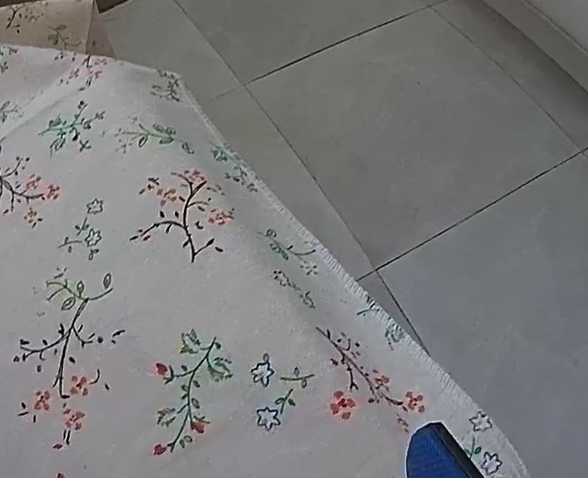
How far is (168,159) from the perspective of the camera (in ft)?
0.888

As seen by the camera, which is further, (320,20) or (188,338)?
(320,20)

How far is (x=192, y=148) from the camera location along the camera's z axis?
0.292 meters

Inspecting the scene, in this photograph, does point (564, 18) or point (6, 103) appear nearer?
point (6, 103)

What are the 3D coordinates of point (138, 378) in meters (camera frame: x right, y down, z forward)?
(-0.065, 0.059, 0.215)

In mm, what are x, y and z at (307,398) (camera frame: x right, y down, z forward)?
(6, 61, 202)

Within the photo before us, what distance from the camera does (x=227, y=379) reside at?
211mm

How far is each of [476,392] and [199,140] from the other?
0.322m

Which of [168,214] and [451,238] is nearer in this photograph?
[168,214]

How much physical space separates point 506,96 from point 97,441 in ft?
1.926

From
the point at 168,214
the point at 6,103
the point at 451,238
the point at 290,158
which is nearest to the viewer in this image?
the point at 168,214

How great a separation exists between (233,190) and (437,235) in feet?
0.976

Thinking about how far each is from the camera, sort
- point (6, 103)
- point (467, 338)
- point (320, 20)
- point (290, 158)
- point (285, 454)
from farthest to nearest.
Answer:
point (320, 20)
point (290, 158)
point (467, 338)
point (6, 103)
point (285, 454)

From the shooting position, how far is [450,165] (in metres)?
0.562

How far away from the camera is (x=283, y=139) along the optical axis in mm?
601

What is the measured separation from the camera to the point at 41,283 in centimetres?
24.4

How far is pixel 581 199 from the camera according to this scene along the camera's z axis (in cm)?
52.4

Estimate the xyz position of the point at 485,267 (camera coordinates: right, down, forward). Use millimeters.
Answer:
(188, 25, 501)

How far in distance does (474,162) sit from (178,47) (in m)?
0.424

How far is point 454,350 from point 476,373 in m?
0.030

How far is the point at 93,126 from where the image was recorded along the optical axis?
0.290 meters

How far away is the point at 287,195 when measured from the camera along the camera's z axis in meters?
0.566

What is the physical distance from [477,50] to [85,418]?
2.083 ft
